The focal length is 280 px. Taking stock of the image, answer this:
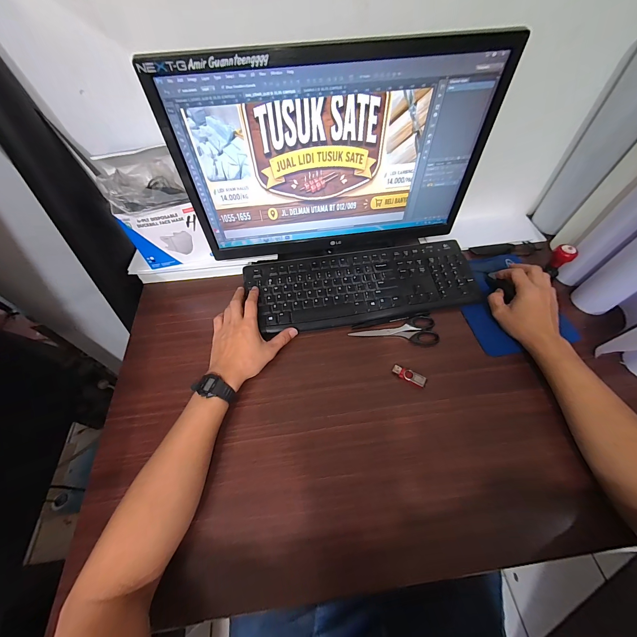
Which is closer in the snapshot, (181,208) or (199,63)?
(199,63)

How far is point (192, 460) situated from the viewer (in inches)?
13.87

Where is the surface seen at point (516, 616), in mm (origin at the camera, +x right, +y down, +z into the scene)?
(607, 913, 849)

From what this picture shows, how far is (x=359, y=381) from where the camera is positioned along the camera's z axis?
1.472 ft

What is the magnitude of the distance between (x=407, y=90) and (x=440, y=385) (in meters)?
0.41

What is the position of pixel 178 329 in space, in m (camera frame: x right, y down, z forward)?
(-0.265, 0.021, 0.524)

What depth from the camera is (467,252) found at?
61.6 centimetres

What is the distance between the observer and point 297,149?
0.38 meters

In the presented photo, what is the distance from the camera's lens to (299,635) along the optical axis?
39.6cm

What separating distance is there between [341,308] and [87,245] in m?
0.47

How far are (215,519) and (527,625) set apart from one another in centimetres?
111.9

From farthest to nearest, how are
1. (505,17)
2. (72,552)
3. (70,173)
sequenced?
(505,17) > (70,173) > (72,552)

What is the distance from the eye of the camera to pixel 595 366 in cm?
48.9

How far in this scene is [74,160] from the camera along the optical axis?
446 mm

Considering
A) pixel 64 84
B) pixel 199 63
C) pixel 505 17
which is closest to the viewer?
pixel 199 63

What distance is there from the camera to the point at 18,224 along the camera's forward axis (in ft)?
1.54

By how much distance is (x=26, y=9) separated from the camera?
0.32m

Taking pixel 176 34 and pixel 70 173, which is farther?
pixel 70 173

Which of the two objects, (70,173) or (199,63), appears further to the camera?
(70,173)

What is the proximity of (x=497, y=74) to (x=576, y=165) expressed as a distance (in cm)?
35.9

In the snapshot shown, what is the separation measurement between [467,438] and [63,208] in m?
0.71

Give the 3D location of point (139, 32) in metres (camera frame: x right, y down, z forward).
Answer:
(-0.228, -0.365, 0.354)

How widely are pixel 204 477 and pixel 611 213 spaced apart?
2.500 ft
